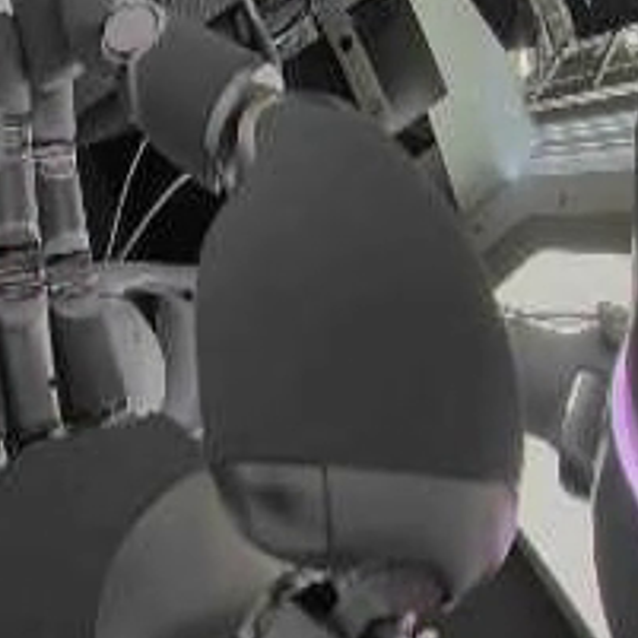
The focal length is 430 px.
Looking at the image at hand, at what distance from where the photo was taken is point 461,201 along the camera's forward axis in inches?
127.77

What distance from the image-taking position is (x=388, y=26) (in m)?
1.152

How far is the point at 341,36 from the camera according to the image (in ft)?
3.640

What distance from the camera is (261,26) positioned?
3.372ft

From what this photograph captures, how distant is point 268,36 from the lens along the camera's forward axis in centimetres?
103.5

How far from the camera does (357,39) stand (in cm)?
110.0

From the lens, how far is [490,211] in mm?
3273

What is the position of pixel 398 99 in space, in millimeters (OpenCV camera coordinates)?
(259, -491, 1218)

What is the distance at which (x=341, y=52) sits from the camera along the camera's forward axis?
1.117 metres

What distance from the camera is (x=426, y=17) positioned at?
2.703 metres

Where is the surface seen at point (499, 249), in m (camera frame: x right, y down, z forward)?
(1.405, -0.349, 3.292)
